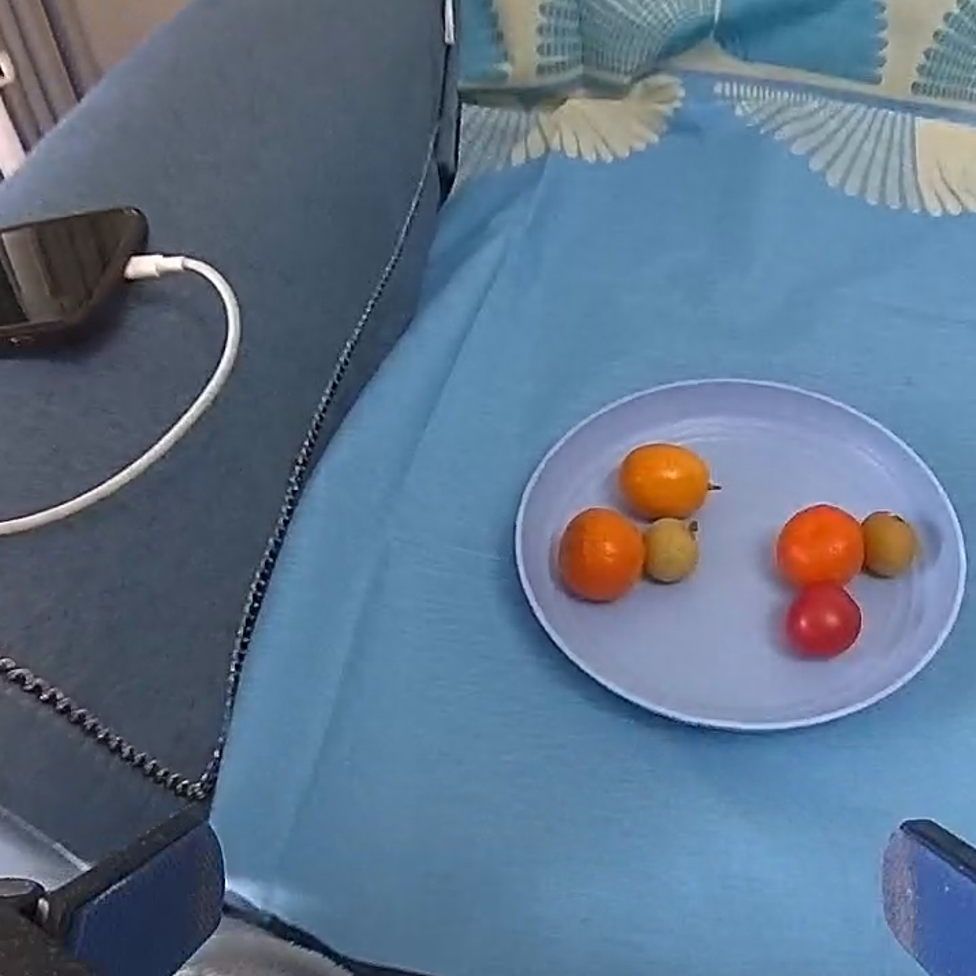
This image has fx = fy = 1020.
Query: Using top-left origin pixel coordinates, which of the red tomato at column 827, row 616 or the phone has the maximum vertical coordinate?
Result: the red tomato
Query: Sweeping your eyes across from the right edge, would the phone be seen before or after the midpoint?
Result: after
Query: If you subtract the horizontal image position of the phone from that of the red tomato at column 827, row 616, measured from the left edge, is the result positive?
Result: yes
